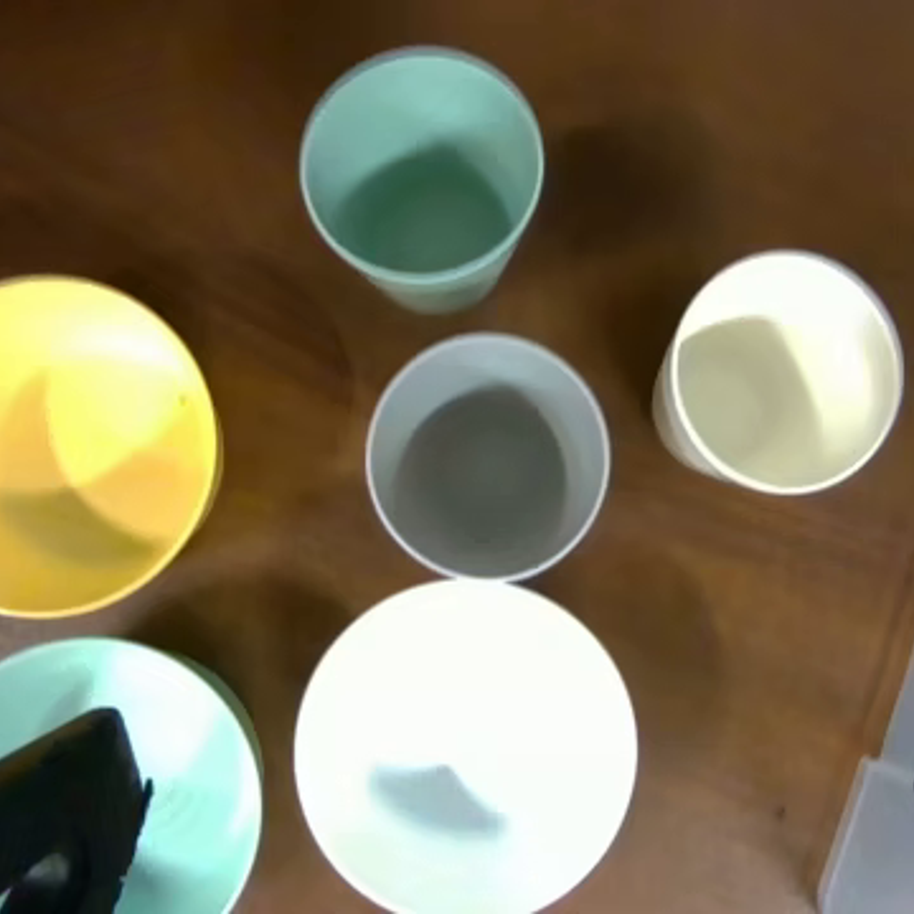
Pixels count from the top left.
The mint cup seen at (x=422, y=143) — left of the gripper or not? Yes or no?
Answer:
yes
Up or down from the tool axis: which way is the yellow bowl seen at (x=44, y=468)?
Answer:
down
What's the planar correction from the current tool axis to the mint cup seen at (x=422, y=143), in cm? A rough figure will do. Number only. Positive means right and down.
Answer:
(-4, -4)
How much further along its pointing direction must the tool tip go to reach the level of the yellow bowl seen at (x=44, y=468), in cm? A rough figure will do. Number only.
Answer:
22
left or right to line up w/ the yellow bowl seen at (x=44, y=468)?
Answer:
left
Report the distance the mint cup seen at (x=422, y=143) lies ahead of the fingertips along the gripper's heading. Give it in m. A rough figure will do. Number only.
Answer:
0.26
